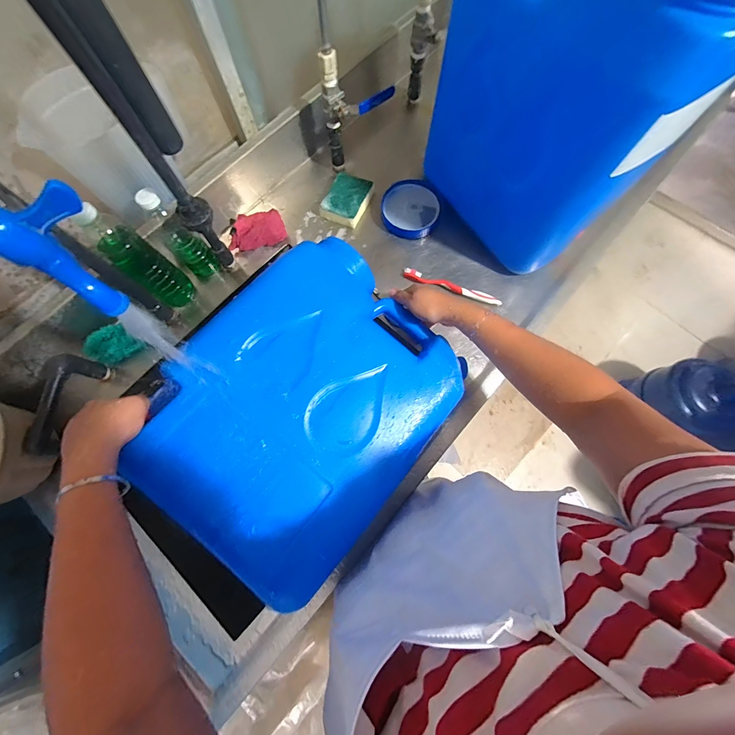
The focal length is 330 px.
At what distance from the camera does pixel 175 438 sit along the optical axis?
14.49 inches

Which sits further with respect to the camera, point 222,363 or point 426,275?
point 426,275

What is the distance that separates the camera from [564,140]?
0.41 metres

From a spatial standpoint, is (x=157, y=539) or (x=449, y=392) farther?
(x=157, y=539)

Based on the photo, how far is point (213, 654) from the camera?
48.1cm

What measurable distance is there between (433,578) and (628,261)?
1.91 m

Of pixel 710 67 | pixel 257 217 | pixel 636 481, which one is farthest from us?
pixel 257 217

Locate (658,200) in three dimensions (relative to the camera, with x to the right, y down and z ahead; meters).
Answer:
(1.424, -0.818, 1.608)

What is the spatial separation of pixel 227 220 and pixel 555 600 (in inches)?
29.36

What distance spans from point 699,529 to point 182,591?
0.62m

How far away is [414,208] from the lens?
659 millimetres

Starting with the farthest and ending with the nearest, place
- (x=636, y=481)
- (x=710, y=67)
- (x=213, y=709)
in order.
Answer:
(x=213, y=709)
(x=710, y=67)
(x=636, y=481)

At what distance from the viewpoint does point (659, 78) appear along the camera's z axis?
0.30m

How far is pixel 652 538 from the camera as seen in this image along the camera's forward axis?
205 millimetres

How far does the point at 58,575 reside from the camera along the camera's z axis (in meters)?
0.26

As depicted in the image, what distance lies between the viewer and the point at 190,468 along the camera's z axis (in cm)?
36.3

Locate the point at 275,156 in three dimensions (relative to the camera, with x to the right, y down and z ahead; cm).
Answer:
(-18.1, -41.6, 64.6)

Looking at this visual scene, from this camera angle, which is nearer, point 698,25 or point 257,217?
point 698,25

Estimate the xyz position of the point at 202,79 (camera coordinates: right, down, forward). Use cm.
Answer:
(-29.5, -51.6, 58.8)

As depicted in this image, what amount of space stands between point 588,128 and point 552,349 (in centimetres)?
25.6

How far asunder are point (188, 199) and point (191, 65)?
288 millimetres

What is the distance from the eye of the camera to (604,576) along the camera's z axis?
0.650ft

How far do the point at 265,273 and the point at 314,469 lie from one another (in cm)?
25.4
